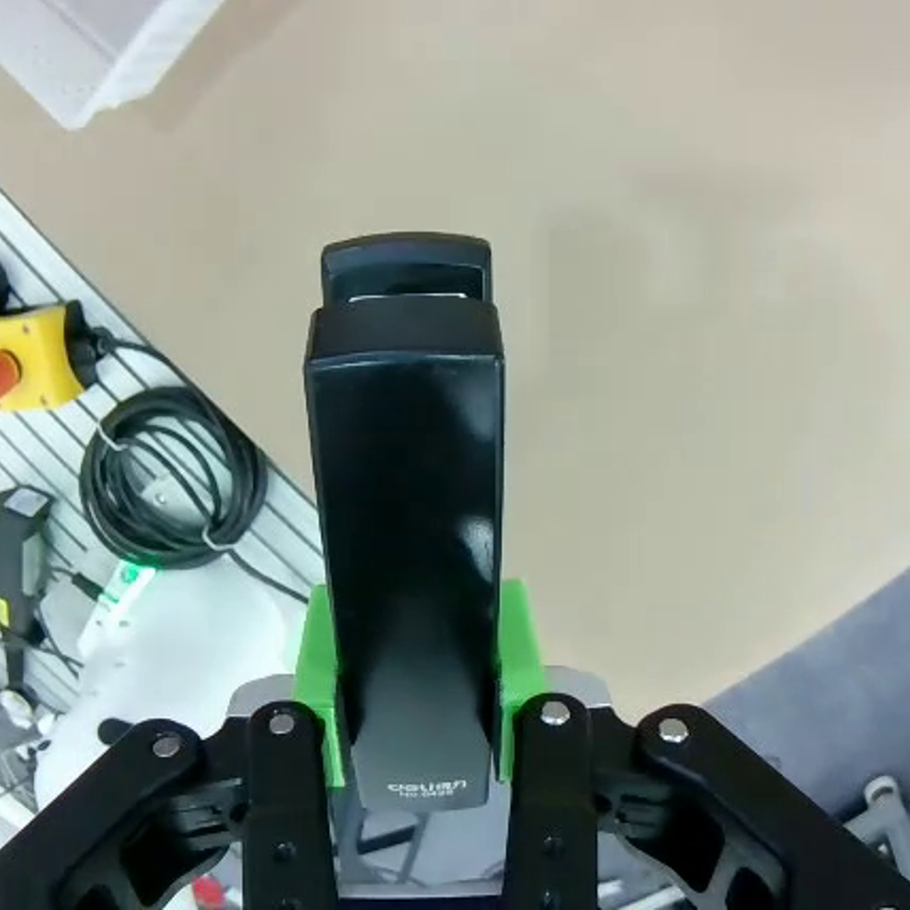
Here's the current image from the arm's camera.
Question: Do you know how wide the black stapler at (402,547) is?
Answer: I'd estimate 2.5cm.

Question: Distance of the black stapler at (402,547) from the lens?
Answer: 10.7cm, roughly.

